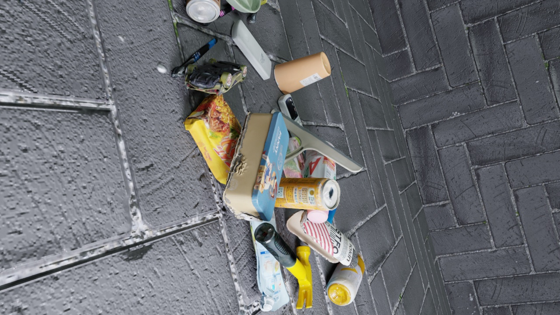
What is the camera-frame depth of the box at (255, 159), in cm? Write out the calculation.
Opposite edges: (268, 113), (244, 219)
Physical size parallel to the image plane ≈ 17.7 cm
Size in pixels = √((268 − 244)² + (219 − 113)²) = 109 px
Focal length ≈ 400 px
Distance from the camera = focal length × physical size / size in pixels = 400 × 17.7 / 109 = 65.0 cm
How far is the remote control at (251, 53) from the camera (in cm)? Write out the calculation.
Opposite edges: (232, 24), (270, 76)
Physical size parallel to the image plane ≈ 13.9 cm
Size in pixels = √((270 − 232)² + (76 − 24)²) = 64 px
Distance from the camera = focal length × physical size / size in pixels = 400 × 13.9 / 64 = 86.9 cm
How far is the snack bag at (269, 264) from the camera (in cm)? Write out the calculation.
Opposite edges: (264, 221), (274, 311)
Physical size parallel to the image plane ≈ 15.7 cm
Size in pixels = √((274 − 264)² + (311 − 221)²) = 91 px
Distance from the camera = focal length × physical size / size in pixels = 400 × 15.7 / 91 = 69.0 cm
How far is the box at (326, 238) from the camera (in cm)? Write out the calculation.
Opposite edges: (292, 214), (356, 265)
Physical size parallel to the image plane ≈ 16.8 cm
Size in pixels = √((356 − 292)² + (265 − 214)²) = 82 px
Distance from the camera = focal length × physical size / size in pixels = 400 × 16.8 / 82 = 82.0 cm
